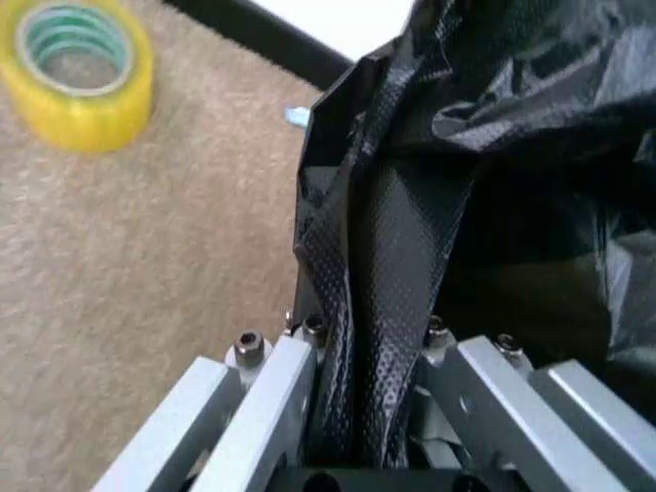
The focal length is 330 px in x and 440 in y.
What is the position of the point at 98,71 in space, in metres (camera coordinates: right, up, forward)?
(-0.228, 0.136, 0.332)

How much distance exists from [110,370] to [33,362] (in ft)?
0.167

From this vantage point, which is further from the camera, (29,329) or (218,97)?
(218,97)

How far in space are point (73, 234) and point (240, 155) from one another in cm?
17.9

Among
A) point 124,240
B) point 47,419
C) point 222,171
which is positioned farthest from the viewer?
point 222,171

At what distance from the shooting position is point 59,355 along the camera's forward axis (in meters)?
0.261

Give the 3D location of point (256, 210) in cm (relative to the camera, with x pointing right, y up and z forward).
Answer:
(-7.9, 3.5, 38.5)

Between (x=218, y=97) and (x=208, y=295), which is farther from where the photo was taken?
(x=218, y=97)

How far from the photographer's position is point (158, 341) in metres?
0.296

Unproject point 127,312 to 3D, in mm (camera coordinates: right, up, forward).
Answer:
(-174, -40, 292)

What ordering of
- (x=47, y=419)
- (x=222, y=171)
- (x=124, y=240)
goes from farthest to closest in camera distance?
(x=222, y=171), (x=124, y=240), (x=47, y=419)

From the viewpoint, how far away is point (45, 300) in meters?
0.268

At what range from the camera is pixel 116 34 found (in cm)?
32.4

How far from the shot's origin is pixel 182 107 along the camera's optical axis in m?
0.385

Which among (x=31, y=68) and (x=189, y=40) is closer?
(x=31, y=68)

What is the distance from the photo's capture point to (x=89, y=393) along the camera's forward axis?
26.1 centimetres

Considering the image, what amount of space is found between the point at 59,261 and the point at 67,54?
0.516 ft

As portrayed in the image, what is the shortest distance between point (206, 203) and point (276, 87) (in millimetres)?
173

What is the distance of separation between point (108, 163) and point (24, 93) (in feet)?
0.234

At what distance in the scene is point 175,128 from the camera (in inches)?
14.66

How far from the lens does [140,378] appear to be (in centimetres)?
28.0

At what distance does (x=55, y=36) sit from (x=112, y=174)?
10.7 cm

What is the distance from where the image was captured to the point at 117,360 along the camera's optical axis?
0.909ft
